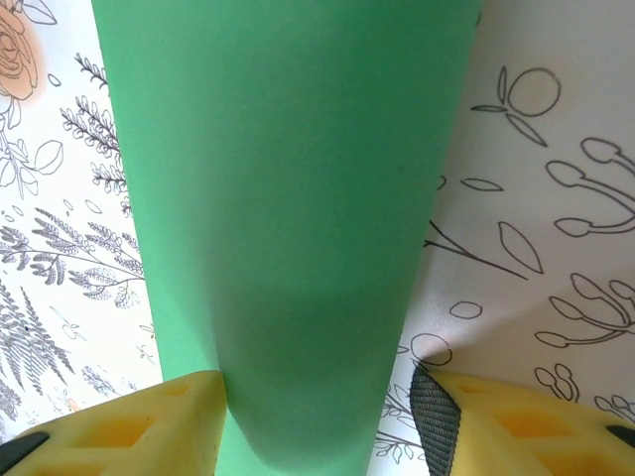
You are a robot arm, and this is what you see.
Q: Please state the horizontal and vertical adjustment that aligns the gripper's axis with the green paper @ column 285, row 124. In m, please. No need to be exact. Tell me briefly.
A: Just 0.01m to the left and 0.06m up.
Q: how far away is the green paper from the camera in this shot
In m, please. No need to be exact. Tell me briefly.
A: About 0.06m.
